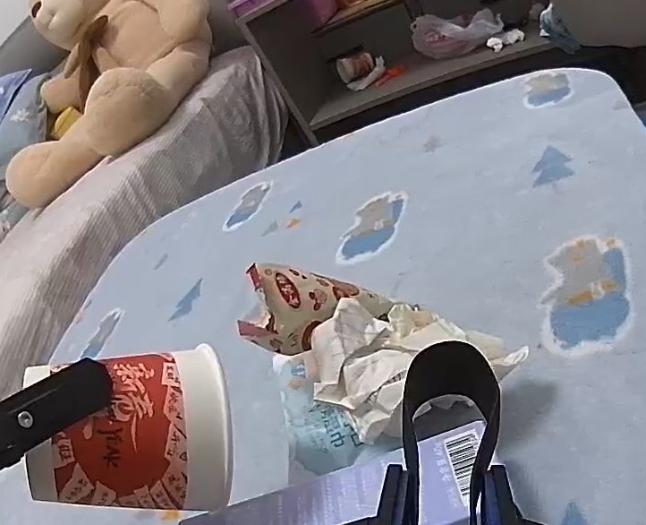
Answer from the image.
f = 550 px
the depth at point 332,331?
24.2 cm
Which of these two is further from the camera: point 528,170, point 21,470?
Point 21,470
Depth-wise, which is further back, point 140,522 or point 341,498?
Point 140,522
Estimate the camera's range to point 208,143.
123.3 cm
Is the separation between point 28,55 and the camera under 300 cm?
Yes
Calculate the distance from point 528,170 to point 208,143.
96.1 cm
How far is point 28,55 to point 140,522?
196.6 cm
